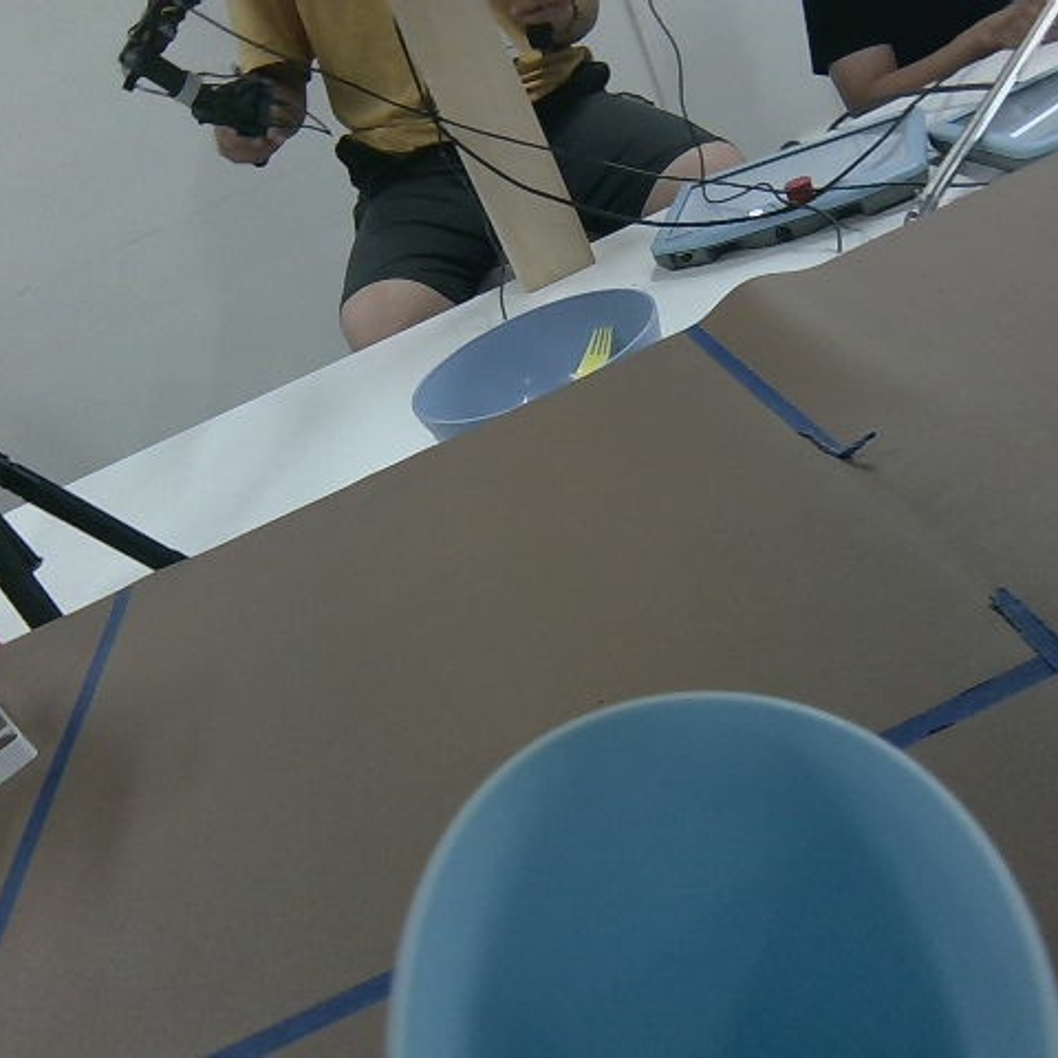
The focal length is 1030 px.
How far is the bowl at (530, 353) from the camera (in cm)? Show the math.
Physical span ≈ 19.3 cm
Edges: (415, 409), (651, 299)
Span in pixels = √((651 − 415)² + (409 − 299)²) = 260 px
Distance = focal length × physical span / span in pixels = 1030 × 19.3 / 260 = 76.5 cm
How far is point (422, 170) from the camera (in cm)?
149.3
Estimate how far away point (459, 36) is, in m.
1.086
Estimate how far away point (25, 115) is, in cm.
201.6
